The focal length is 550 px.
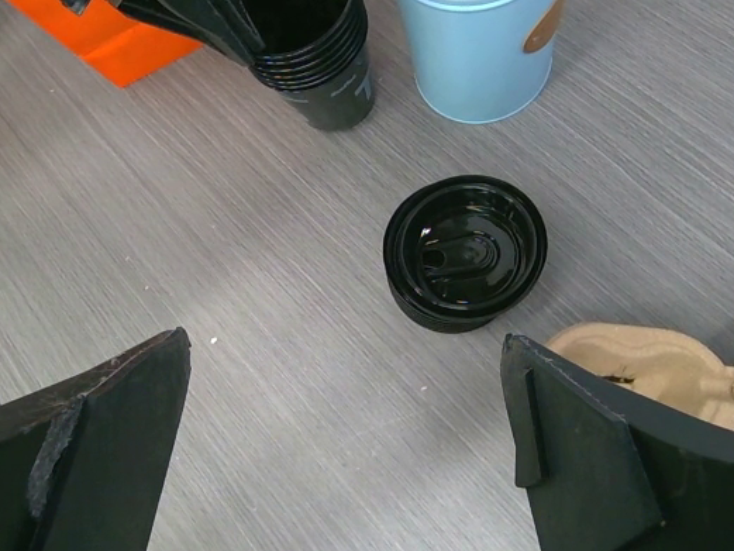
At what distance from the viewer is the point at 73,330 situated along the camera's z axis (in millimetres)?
475

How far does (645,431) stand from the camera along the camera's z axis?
0.081 metres

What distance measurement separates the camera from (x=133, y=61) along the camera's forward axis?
0.488 metres

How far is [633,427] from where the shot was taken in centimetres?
8.4

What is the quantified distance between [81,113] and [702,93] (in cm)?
53.0

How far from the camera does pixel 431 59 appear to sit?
37.1 cm

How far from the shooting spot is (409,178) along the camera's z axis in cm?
43.5

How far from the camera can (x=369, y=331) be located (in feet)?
1.369

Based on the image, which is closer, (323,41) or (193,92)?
(323,41)

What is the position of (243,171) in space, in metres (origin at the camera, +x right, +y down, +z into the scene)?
(-0.106, -0.089, 0.469)

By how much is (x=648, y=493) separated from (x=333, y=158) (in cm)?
40.3

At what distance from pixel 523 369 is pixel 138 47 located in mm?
473

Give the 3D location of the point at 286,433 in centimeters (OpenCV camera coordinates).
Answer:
(-6.1, 12.0, 41.5)

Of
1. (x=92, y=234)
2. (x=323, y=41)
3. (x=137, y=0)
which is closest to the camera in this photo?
(x=137, y=0)

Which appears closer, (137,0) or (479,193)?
(137,0)

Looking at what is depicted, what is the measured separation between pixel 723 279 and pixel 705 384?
0.316 ft

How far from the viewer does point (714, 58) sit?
0.402 m

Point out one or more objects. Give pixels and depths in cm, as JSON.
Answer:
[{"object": "brown pulp cup carrier", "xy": [688, 367], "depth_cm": 31.9}]
